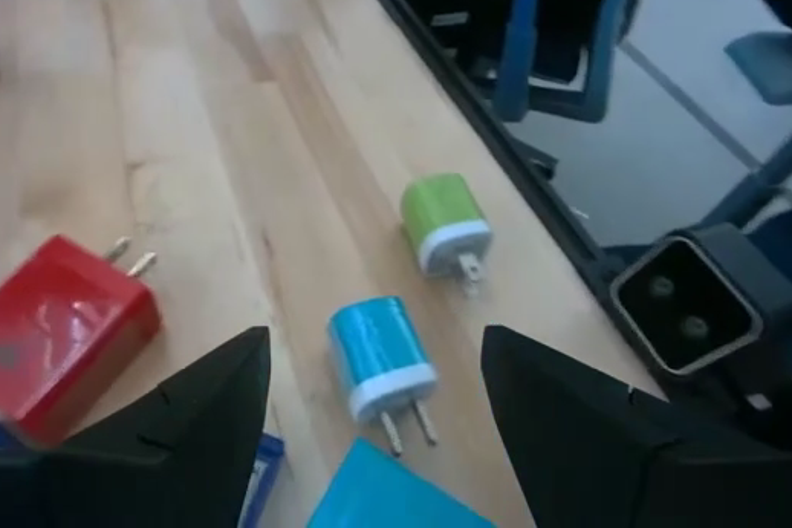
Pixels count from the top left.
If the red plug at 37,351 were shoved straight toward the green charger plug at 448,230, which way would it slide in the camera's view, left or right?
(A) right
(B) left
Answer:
A
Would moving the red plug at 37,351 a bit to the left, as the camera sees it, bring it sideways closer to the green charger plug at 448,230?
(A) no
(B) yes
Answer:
A
